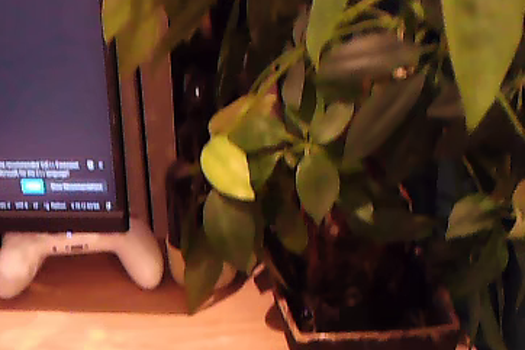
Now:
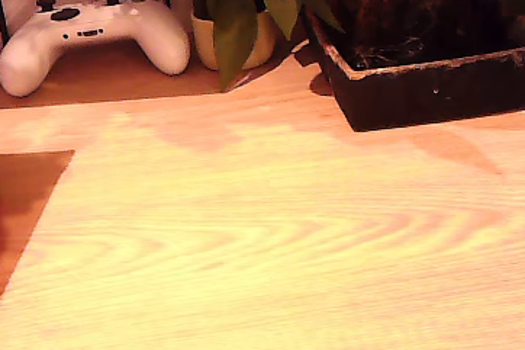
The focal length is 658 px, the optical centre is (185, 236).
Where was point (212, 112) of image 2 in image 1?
[179, 338]
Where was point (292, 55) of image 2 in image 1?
[252, 279]
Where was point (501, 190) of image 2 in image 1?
out of view
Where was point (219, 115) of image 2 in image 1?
[185, 342]
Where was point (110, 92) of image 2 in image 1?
[90, 302]
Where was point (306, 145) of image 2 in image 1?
out of view
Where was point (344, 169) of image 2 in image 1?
out of view
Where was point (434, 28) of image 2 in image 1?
[371, 283]
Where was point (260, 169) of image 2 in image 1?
out of view
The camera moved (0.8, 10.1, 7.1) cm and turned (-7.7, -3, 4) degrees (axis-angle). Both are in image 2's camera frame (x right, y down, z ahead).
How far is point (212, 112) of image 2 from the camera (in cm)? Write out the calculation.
Match in image 1: (179, 338)
Lens distortion: small
Corrected for the turn = (179, 338) rotated by (7.7, 3, -4) degrees = (217, 248)
Shift in y = 248 - 112 = 136 px
Pixels from centre = 248 - 236 = 12 px
Depth = (focal length · move down - pixels from centre · move ahead) / shift = (658 · 10.1 - 12 · 7.1) / 136 = (6645.8 - 85.2) / 136 = 6560.6 / 136 = 48.2 cm
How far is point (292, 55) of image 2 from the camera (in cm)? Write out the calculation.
Match in image 1: (252, 279)
Lens distortion: small
Corrected for the turn = (252, 279) rotated by (7.7, 3, -4) degrees = (287, 184)
Shift in y = 184 - 55 = 129 px
Pixels from centre = 184 - 236 = -52 px
Depth = (focal length · move down - pixels from centre · move ahead) / shift = (658 · 10.1 - (-52) · 7.1) / 129 = (6645.8 - (-369.2)) / 129 = 7015 / 129 = 54.4 cm
